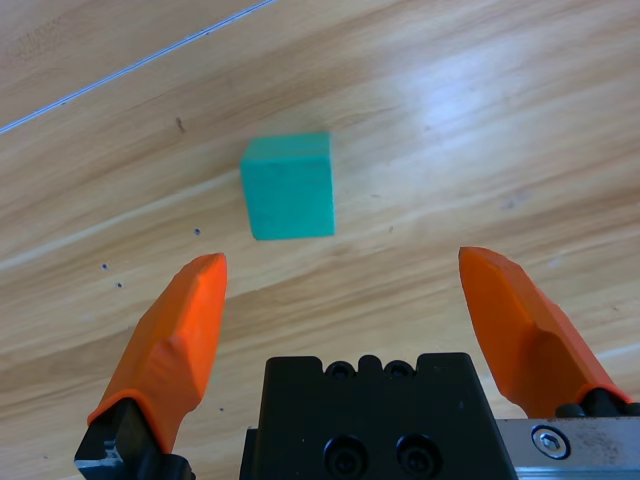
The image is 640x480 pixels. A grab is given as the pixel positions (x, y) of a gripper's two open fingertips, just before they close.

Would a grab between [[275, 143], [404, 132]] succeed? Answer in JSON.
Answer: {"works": false, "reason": "finger_hits_object"}

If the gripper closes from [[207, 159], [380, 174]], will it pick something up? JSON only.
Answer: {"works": true}

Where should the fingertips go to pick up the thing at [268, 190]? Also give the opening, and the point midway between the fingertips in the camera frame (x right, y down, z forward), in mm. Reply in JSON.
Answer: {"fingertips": [[234, 182], [355, 171]], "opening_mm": 63, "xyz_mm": [-13, -34, 204]}

